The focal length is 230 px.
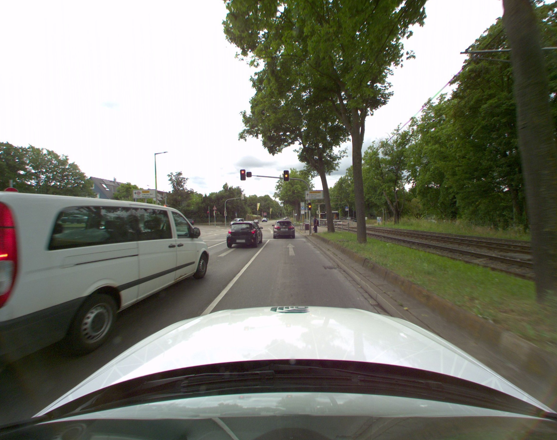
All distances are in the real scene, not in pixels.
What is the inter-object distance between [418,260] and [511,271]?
349 centimetres

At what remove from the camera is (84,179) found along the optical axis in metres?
39.4

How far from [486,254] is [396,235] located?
10.2 meters

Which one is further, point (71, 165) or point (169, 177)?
point (169, 177)

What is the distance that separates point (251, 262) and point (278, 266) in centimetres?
146

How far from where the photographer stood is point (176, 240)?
15.9 ft

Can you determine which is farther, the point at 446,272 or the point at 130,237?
the point at 446,272

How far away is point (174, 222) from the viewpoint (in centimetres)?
497

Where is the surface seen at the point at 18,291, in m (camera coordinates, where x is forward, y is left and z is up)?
(2.10, 2.25, -0.61)

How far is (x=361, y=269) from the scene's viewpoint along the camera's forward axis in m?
6.16

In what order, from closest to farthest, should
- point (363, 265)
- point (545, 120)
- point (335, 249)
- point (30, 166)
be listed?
point (545, 120) → point (363, 265) → point (335, 249) → point (30, 166)

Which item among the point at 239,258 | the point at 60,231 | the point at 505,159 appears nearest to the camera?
the point at 60,231

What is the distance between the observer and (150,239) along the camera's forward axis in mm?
4000

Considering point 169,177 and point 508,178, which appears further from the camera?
point 169,177

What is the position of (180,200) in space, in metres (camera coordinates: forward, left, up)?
(54.90, 22.81, 4.42)

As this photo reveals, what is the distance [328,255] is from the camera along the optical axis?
9.51m

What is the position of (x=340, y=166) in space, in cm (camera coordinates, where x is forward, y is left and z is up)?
(2115, -570, 482)

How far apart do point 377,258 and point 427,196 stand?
3171 cm

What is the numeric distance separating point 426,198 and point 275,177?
21.0m

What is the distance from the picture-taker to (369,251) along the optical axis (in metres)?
7.84

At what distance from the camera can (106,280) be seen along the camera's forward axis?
9.91ft

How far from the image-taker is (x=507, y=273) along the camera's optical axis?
19.4 ft

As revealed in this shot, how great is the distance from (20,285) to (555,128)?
5.76m
